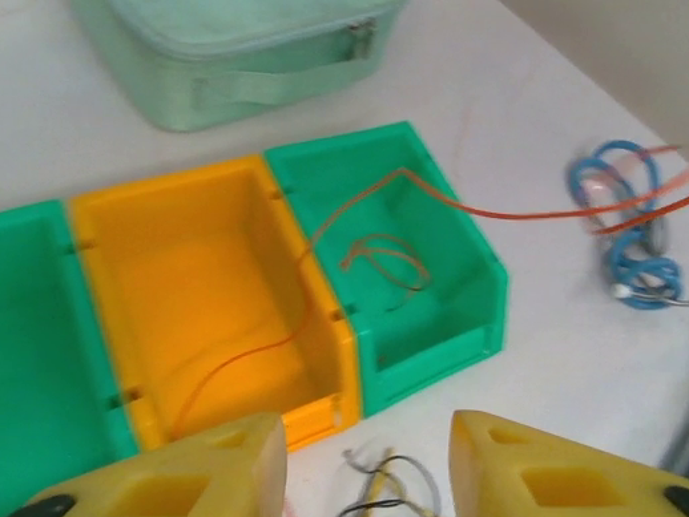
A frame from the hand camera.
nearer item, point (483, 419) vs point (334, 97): Point (483, 419)
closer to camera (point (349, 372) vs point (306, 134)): Point (349, 372)
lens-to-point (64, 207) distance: 29.6 centimeters
